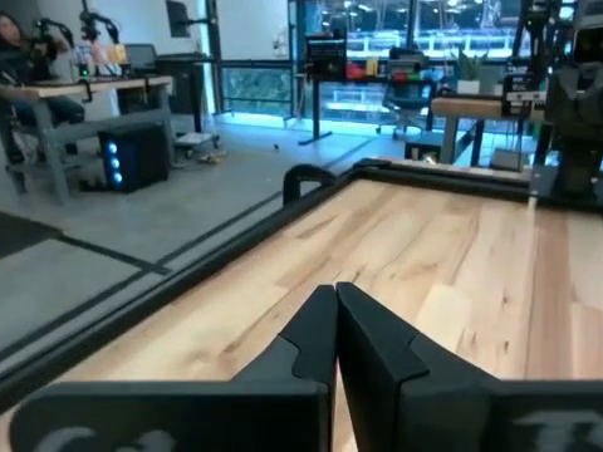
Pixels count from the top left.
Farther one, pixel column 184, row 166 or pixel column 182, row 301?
pixel column 184, row 166
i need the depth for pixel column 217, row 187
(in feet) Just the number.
11.0
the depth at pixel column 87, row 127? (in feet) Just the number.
9.9
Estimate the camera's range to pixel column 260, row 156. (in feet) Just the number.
13.8
